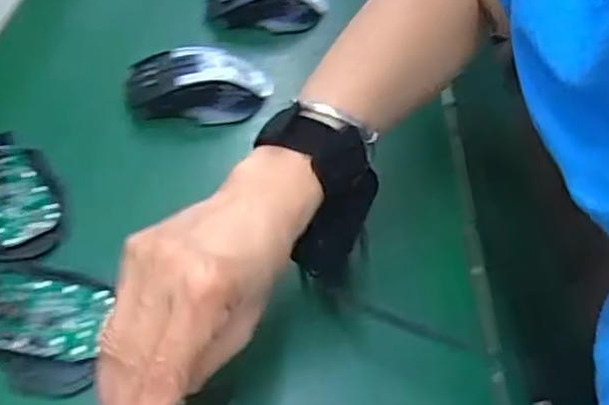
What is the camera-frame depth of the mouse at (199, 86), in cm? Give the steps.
Opposite edges: (125, 88), (272, 88)
Physical span across the line of sight ≈ 12.2 cm
Apparent span = 272 - 125 = 147 px
Focal length ≈ 660 px
Depth = focal length × physical span / apparent span = 660 × 12.2 / 147 = 54.8 cm
